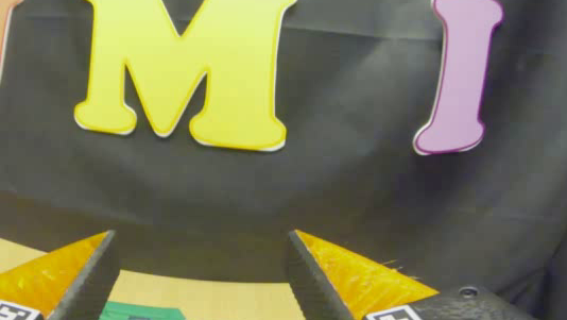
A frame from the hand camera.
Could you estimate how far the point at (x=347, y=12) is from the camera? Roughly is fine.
Approx. 48 cm.
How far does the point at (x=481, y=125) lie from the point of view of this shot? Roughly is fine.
Approx. 56 cm.
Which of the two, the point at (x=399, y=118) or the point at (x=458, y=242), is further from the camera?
The point at (x=458, y=242).
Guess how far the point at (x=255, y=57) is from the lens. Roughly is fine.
Approx. 48 cm.
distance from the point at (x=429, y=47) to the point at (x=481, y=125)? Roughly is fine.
Approx. 20 cm.
